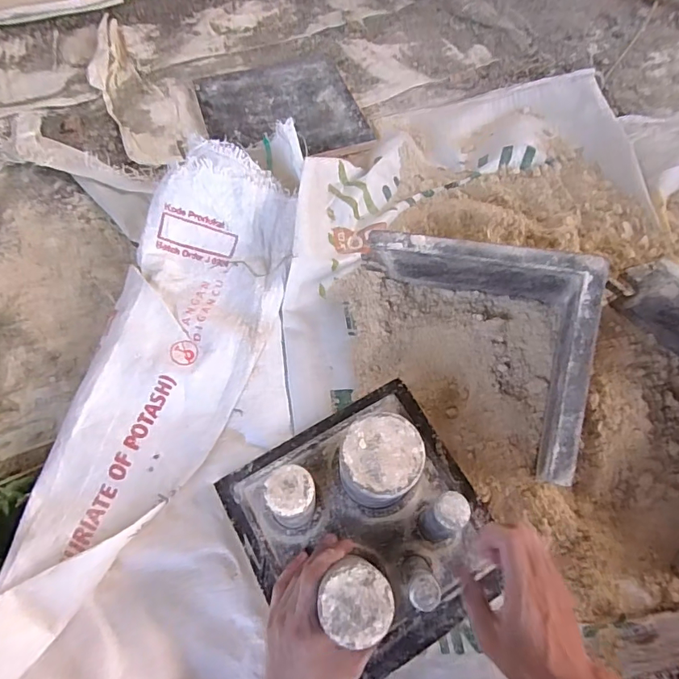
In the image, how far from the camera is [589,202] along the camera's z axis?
2.161 ft

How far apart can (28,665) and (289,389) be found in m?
0.339

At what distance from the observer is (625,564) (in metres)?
0.477

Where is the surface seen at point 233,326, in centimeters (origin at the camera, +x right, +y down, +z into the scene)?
(-12.8, -1.6, 57.0)

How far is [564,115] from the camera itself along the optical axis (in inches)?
28.81

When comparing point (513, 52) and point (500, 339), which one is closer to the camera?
point (500, 339)

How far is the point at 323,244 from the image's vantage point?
1.984 ft

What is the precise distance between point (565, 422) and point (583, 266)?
15.0 cm

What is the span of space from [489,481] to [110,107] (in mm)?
816

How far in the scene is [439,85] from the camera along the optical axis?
79.9cm

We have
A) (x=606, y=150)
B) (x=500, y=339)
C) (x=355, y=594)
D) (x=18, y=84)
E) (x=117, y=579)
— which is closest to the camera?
(x=355, y=594)

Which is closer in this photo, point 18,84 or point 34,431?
point 34,431

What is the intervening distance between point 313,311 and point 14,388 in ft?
1.230

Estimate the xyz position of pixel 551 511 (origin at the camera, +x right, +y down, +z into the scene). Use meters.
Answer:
(0.217, 0.176, 0.484)

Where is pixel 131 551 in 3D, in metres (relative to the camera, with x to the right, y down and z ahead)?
(-0.208, 0.212, 0.472)

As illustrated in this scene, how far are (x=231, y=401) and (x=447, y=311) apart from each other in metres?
0.277

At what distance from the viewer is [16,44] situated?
856 mm

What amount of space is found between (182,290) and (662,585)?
62.1cm

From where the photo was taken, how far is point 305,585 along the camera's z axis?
407mm

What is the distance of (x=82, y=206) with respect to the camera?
69.8cm

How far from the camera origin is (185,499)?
0.507 m

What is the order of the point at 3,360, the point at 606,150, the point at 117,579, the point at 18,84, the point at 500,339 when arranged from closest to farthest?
the point at 117,579 < the point at 500,339 < the point at 3,360 < the point at 606,150 < the point at 18,84

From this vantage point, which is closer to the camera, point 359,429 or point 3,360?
point 359,429
